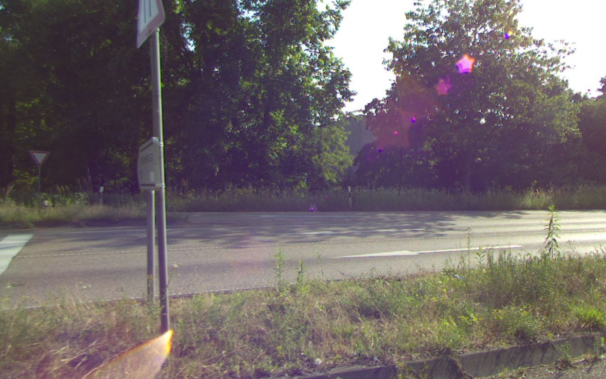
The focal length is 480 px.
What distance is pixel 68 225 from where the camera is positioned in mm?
12571

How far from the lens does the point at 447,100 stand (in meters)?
26.0

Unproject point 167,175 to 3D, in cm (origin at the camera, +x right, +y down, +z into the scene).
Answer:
(-851, -87, 3139)

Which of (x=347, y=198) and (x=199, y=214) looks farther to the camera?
(x=347, y=198)

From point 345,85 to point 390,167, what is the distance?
27.3 ft

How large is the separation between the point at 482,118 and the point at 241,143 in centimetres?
1545

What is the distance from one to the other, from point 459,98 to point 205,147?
1357 cm

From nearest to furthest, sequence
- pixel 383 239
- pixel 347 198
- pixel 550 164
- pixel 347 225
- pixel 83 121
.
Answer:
pixel 383 239 < pixel 347 225 < pixel 347 198 < pixel 83 121 < pixel 550 164

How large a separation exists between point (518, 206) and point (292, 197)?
1135cm

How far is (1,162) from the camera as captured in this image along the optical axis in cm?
3411

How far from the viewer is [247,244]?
9.60m

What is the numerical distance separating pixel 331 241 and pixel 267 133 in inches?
735

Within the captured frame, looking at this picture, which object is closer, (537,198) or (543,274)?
(543,274)

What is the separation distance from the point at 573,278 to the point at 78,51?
2643 centimetres

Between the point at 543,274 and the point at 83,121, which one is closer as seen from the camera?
the point at 543,274

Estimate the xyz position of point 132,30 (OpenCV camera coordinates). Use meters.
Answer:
(-1.34, -1.21, 3.93)

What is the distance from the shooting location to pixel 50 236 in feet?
34.0

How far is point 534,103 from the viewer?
2799 cm

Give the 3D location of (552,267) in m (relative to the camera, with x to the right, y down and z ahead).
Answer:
(3.00, 0.90, 5.55)

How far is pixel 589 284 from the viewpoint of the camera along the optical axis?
5.44 meters

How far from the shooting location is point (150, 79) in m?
30.7

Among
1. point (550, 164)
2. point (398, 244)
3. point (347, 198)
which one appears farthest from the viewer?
point (550, 164)

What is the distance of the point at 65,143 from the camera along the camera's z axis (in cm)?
2788
